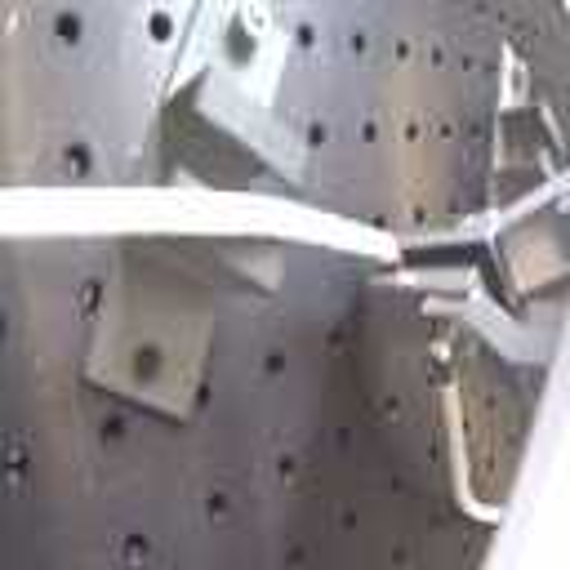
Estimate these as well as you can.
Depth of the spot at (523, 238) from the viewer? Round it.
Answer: 11 centimetres
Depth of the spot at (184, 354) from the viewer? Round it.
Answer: 11 centimetres
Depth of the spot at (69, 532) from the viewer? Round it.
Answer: 10 centimetres
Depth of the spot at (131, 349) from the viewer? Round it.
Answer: 10 centimetres
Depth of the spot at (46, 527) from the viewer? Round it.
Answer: 9 centimetres
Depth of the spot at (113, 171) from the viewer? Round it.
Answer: 10 centimetres
